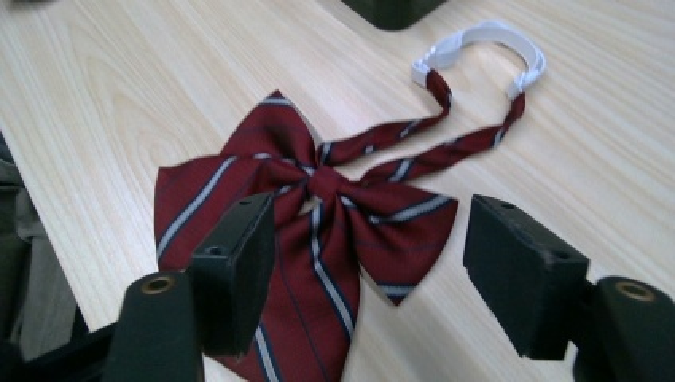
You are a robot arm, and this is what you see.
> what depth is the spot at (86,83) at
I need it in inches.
About 9.0 inches.
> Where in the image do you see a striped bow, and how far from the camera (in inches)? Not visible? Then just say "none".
(319,183), 6.8 inches
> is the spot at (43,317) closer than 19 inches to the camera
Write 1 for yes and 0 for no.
1
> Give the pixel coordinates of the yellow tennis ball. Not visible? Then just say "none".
none
